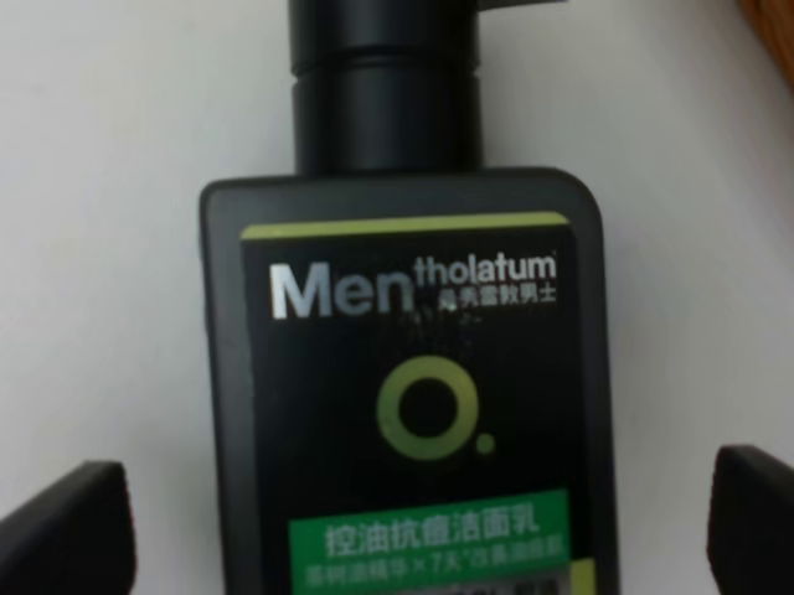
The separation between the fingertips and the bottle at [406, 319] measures 30 millimetres.
